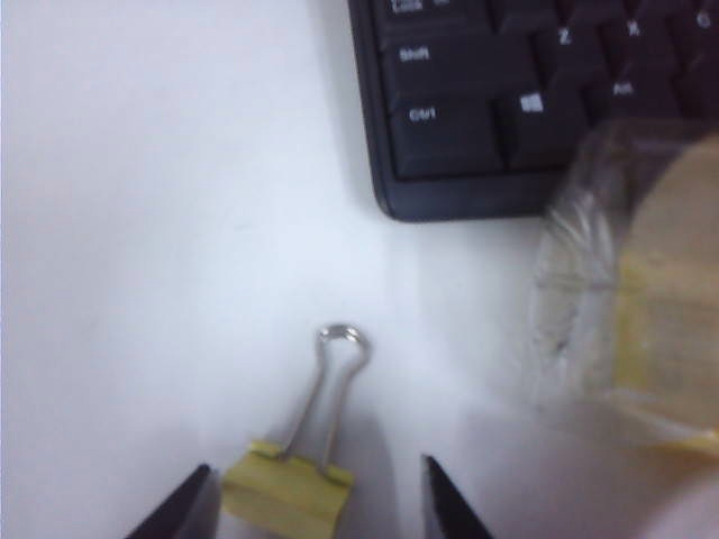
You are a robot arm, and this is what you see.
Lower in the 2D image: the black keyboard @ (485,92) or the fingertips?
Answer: the fingertips
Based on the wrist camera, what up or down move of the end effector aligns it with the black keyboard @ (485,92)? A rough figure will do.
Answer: up: 5 centimetres
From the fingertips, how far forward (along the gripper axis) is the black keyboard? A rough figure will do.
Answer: approximately 8 centimetres
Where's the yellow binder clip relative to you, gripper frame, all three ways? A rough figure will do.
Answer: left: 1 centimetre, down: 2 centimetres and forward: 1 centimetre
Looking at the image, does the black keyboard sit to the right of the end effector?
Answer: yes
